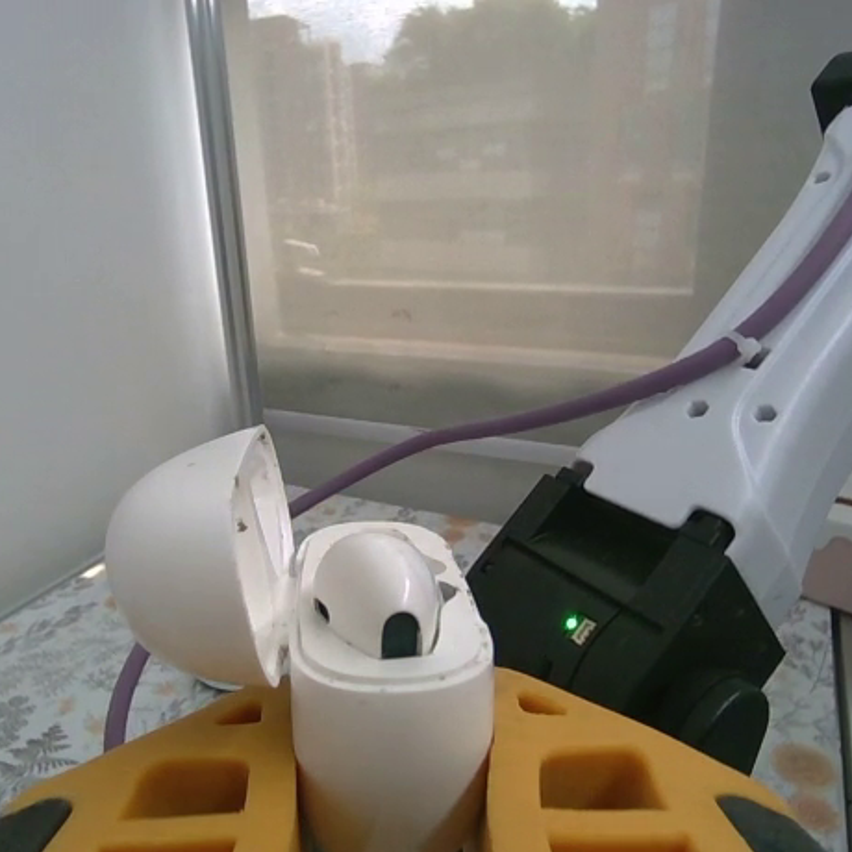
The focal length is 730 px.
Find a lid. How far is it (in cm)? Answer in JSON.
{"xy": [200, 536], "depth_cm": 7.0}
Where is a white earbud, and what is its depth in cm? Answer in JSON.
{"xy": [376, 597], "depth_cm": 6.8}
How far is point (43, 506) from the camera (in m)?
0.813
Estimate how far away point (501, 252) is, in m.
0.857
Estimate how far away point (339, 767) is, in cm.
6.6
